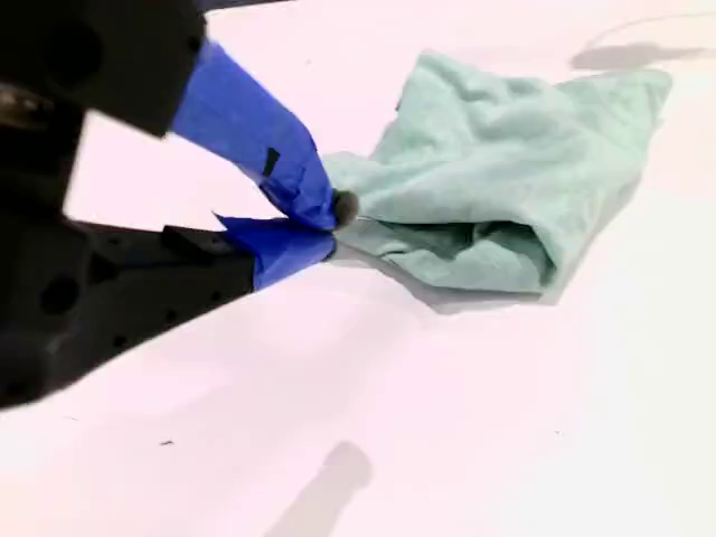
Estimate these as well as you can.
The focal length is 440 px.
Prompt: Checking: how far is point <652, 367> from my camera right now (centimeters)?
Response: about 11.5 cm

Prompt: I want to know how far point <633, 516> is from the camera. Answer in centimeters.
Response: about 9.5 cm

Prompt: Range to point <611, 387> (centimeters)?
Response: about 11.6 cm

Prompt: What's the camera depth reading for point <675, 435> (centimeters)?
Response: about 10.3 cm

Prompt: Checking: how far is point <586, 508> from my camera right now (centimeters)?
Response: about 10.0 cm

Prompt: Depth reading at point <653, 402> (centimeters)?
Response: about 11.0 cm

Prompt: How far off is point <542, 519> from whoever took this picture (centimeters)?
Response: about 10.1 cm

